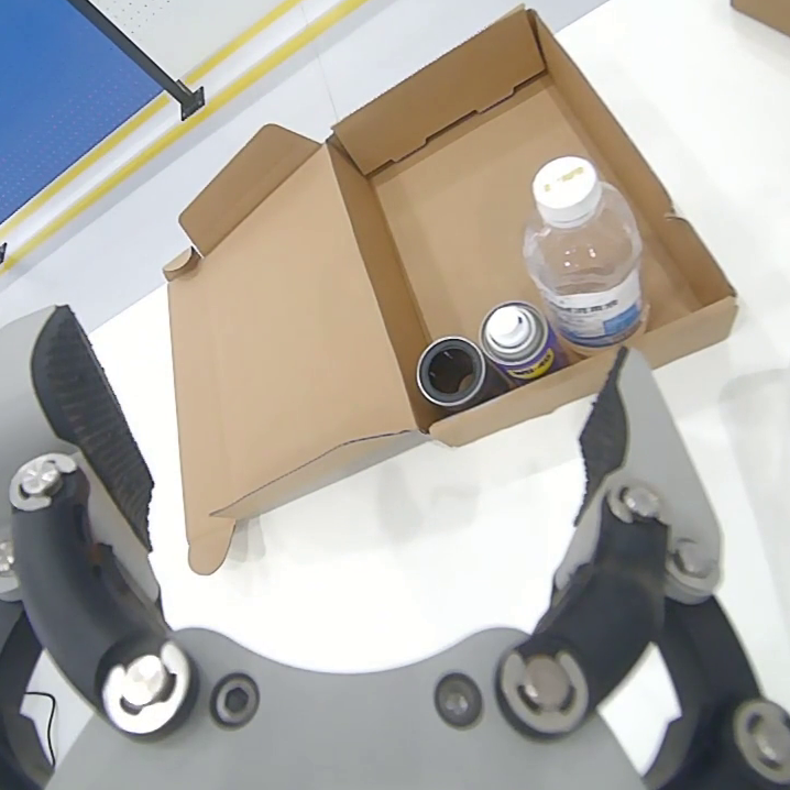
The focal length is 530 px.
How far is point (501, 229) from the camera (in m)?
0.467
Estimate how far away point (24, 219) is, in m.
2.745
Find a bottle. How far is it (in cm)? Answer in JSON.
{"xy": [581, 233], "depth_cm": 26.5}
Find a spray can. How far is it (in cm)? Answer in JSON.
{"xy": [517, 338], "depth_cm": 32.2}
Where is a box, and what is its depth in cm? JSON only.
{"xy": [365, 245], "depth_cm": 46.6}
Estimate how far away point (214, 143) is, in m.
2.203
